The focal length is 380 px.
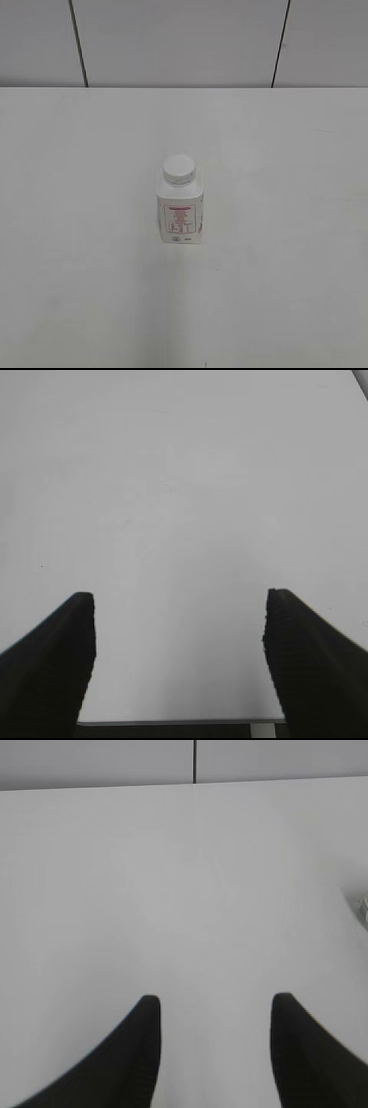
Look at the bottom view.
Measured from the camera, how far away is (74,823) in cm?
58.2

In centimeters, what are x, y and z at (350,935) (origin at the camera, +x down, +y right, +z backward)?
(1.3, 18.6, -41.3)

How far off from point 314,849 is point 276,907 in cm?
13.4

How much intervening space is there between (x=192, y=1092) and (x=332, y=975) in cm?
17.9

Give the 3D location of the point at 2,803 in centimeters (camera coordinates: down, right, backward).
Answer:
(-19.5, -29.2, -62.9)

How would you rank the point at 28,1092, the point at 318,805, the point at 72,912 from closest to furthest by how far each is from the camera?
the point at 28,1092
the point at 72,912
the point at 318,805

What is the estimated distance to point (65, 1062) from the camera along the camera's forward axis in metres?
0.34

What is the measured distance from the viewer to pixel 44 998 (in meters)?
0.38

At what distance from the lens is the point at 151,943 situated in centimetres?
42.0

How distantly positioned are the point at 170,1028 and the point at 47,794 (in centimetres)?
47.3

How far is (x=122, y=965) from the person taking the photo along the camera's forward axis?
0.40 meters

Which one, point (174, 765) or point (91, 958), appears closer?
point (91, 958)

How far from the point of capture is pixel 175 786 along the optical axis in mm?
644

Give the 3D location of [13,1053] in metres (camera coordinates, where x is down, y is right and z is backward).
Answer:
(0.113, -0.149, -0.349)

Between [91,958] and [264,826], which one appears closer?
[91,958]

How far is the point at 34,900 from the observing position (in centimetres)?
47.4

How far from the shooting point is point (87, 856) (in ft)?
1.72

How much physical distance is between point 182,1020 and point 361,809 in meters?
0.45

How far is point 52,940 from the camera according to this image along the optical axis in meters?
0.43

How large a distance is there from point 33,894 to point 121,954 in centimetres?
15.3

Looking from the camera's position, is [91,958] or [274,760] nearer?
[91,958]

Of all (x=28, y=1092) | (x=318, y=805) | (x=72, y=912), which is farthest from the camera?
(x=318, y=805)

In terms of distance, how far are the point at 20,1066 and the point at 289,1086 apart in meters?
0.31
